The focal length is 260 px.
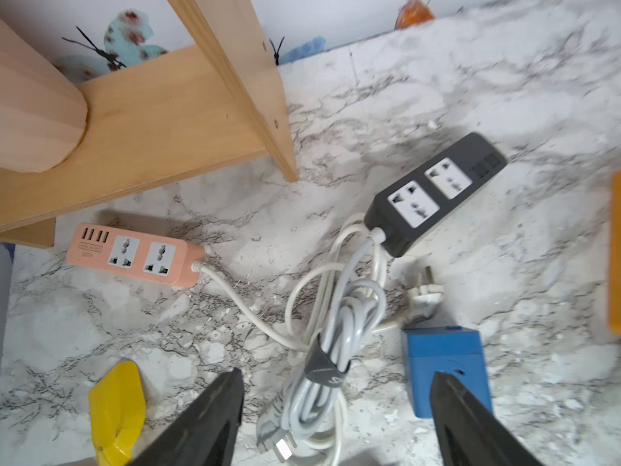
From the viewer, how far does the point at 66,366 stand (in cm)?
34.1

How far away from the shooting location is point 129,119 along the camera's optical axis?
1.019 ft

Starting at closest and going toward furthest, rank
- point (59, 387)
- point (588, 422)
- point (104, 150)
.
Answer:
point (588, 422)
point (104, 150)
point (59, 387)

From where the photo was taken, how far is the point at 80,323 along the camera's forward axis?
350 mm

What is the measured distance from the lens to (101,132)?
0.314 m

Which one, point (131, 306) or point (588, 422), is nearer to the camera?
point (588, 422)

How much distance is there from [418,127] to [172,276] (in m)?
0.332

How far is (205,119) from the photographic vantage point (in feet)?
0.943

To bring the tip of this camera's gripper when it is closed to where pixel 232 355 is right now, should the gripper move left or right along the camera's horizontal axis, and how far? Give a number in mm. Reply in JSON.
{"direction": "left", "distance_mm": 95}

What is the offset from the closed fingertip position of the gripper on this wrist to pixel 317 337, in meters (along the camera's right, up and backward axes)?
(-0.002, -0.028, -0.119)

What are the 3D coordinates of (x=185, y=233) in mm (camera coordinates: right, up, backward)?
(-159, -1, -352)

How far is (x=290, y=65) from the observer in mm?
383

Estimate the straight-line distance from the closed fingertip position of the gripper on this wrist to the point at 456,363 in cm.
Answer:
15.5

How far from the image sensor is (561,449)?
21.0cm

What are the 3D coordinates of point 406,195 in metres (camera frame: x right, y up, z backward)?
(0.084, 0.031, -0.221)

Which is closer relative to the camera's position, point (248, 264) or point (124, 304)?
point (248, 264)

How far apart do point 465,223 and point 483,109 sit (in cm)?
13.8

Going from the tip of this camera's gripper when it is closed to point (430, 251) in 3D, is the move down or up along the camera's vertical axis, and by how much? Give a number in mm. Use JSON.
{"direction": "up", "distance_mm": 33}

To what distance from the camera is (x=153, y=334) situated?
32.7 cm

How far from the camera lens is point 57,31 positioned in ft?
1.083

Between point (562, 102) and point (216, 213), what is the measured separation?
17.19 inches

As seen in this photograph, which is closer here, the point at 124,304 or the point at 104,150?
the point at 104,150

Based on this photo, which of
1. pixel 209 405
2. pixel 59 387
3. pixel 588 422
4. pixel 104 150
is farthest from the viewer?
pixel 59 387

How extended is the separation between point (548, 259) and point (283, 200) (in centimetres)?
29.9

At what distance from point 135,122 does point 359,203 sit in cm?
26.3

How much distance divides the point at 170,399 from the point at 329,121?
1.190ft

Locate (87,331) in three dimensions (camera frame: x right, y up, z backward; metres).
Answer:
(-0.273, -0.114, -0.346)
